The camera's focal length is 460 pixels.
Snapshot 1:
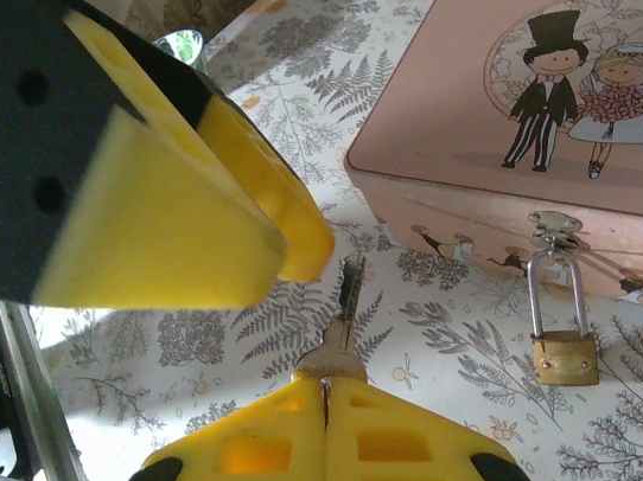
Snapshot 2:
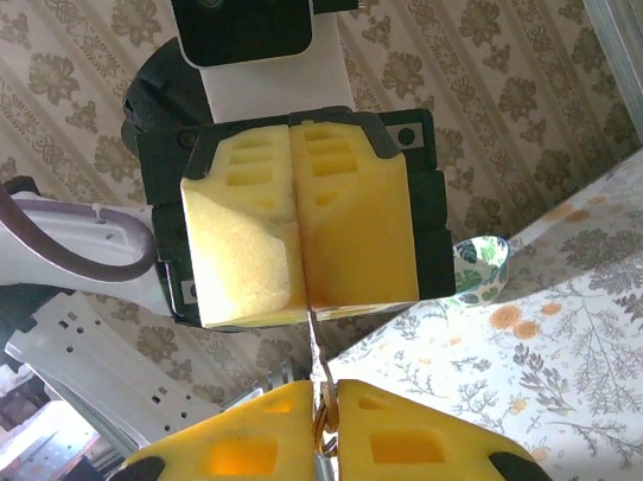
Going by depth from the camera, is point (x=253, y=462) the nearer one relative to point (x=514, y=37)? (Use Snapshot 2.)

Yes

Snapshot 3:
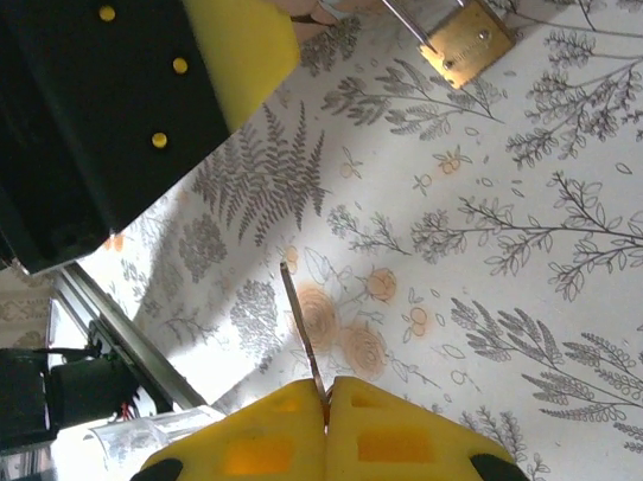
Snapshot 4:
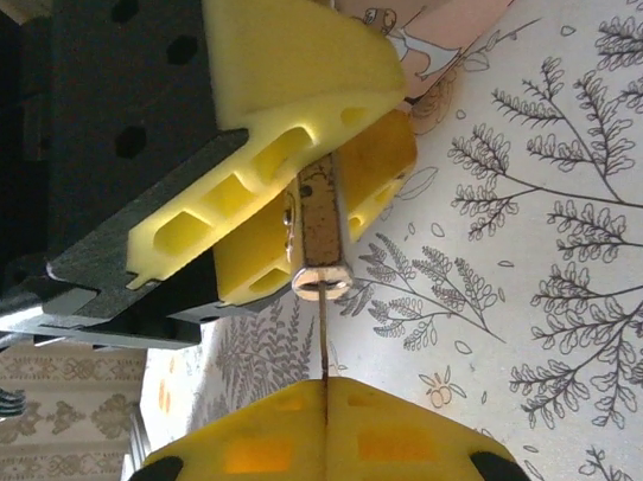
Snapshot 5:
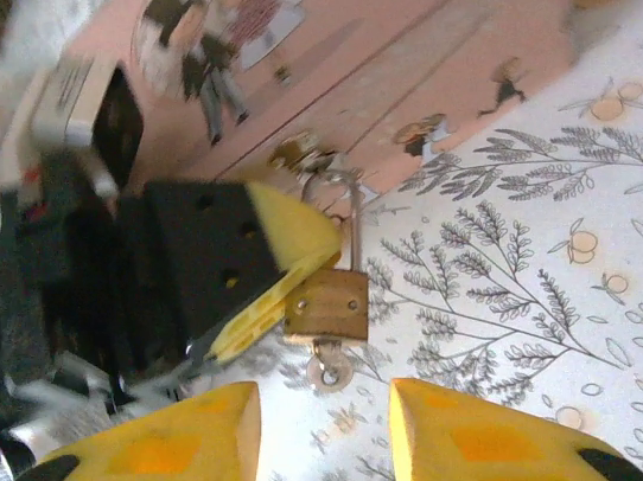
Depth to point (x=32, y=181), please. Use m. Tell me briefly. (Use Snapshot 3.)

Approximately 0.098 metres.

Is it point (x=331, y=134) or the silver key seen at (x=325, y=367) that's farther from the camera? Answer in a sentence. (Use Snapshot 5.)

Point (x=331, y=134) is further away.

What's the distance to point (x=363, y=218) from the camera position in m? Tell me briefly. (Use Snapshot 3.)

About 0.246 metres.

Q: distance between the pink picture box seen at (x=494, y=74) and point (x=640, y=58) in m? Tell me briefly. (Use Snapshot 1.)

0.072 metres

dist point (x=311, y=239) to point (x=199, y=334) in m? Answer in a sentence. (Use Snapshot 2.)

My estimate is 0.724 metres.

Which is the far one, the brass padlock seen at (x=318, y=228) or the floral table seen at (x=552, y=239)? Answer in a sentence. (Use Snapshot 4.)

The more distant is the floral table.

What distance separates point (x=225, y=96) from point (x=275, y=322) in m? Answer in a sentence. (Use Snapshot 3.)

It comes to 0.218 metres.

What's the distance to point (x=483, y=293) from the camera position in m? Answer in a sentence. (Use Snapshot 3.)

I'd say 0.198 metres.

